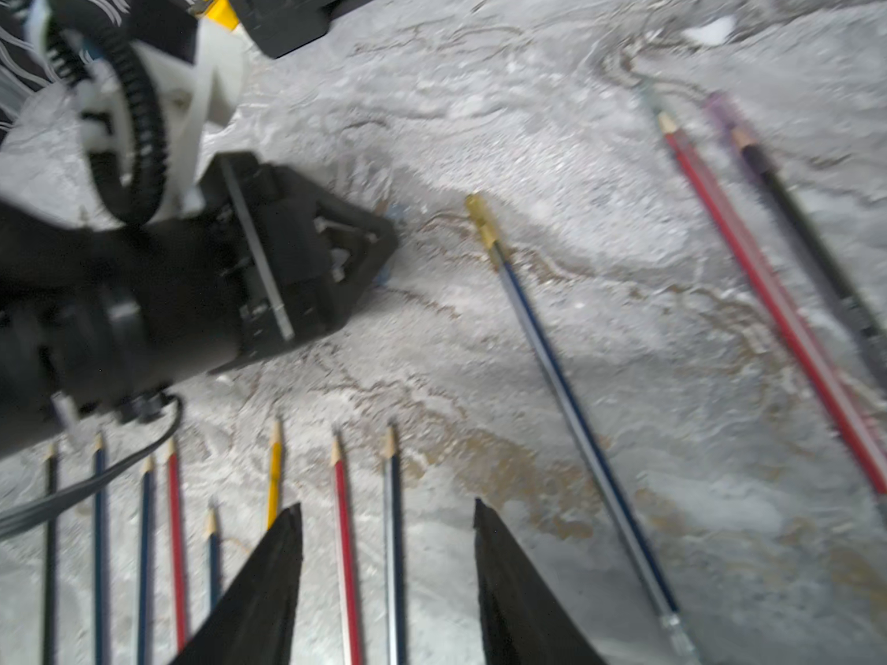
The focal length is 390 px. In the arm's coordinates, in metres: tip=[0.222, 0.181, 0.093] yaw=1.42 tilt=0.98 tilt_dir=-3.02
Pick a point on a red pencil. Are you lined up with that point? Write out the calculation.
Red pencil: at (348, 579)
Spot straight below the gripper: (467, 528)
Error right in the picture ~ -0.055 m
Error up in the picture ~ -0.019 m
Picture right, in the arm's axes = (cos(yaw), sin(yaw)) = (cos(1.42), sin(1.42)) = (0.150, 0.989)
Picture up, in the arm's axes = (-sin(yaw), cos(yaw)) = (-0.989, 0.150)
Move = error right * picture right + error up * picture up = -0.055 * (0.150, 0.989) + (-0.019) * (-0.989, 0.150) = (0.011, -0.057) m
New position = tip + move = (0.222, 0.181) + (0.011, -0.057) = (0.233, 0.124) m
Length of the move = sqrt(0.011**2 + (-0.057)**2) = 0.058 m
Lined up (within 0.02 m)? 0.058 >= 0.02, so no
